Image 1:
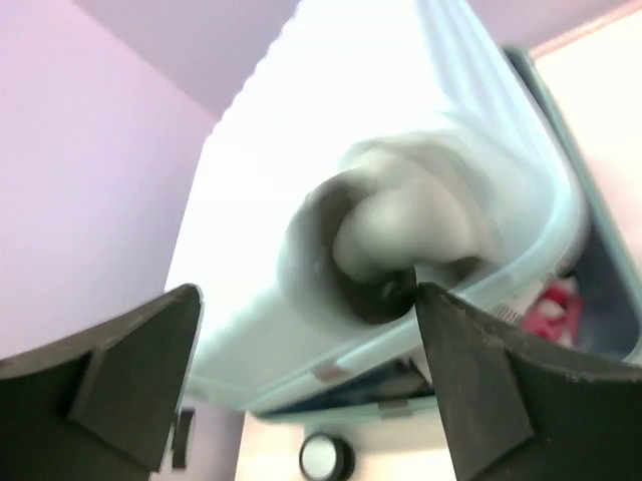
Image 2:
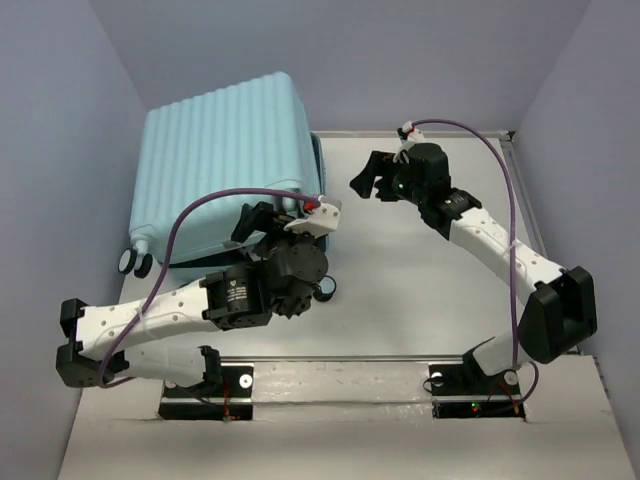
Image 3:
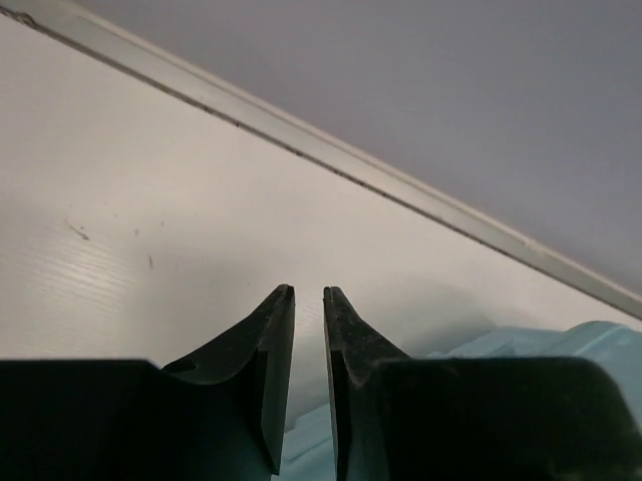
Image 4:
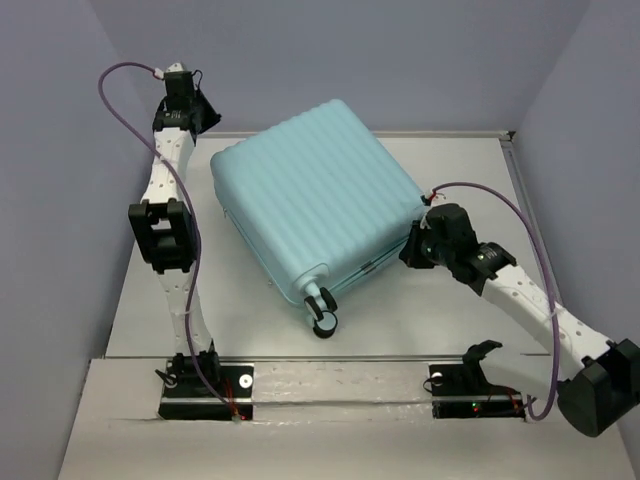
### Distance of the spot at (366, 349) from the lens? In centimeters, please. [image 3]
8.4 cm.

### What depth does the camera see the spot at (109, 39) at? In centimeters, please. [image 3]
32.7 cm.

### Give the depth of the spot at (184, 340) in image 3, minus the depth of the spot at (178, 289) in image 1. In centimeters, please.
18.1 cm.

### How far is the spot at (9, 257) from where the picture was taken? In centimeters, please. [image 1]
44.5 cm.

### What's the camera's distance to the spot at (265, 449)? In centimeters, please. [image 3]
7.9 cm.

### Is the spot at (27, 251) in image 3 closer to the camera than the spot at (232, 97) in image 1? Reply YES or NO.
YES.

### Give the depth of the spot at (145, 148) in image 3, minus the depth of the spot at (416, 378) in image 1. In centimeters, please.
-5.7 cm.

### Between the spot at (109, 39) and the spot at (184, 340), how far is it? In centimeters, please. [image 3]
25.6 cm.

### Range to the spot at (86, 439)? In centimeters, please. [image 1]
7.9 cm.

